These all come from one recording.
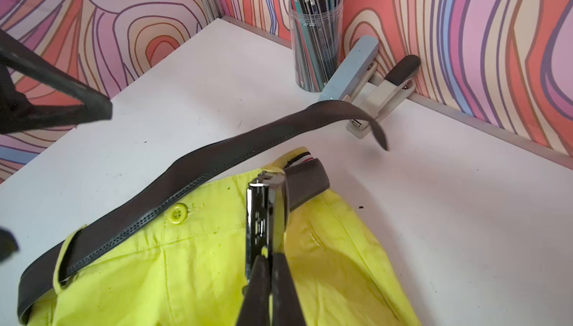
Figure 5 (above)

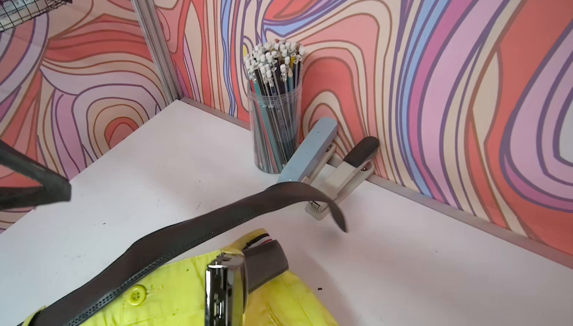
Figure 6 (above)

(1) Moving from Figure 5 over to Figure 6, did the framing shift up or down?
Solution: up
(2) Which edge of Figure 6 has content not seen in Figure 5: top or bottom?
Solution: top
